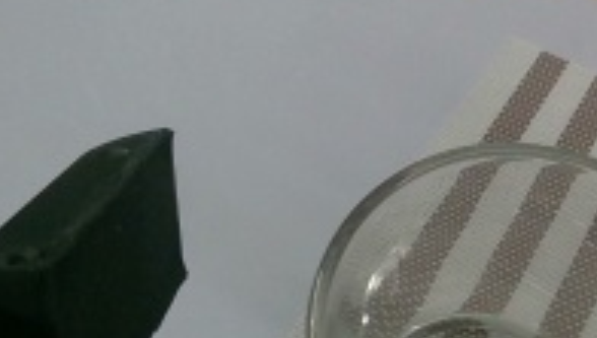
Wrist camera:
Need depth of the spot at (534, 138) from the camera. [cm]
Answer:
22.4 centimetres
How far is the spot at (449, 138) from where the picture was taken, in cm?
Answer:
22.8 centimetres
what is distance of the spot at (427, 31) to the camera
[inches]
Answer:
10.2 inches
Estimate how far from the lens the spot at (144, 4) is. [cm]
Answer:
28.2 centimetres
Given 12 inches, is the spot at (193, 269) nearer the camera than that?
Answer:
yes
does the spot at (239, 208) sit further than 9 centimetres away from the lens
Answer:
yes
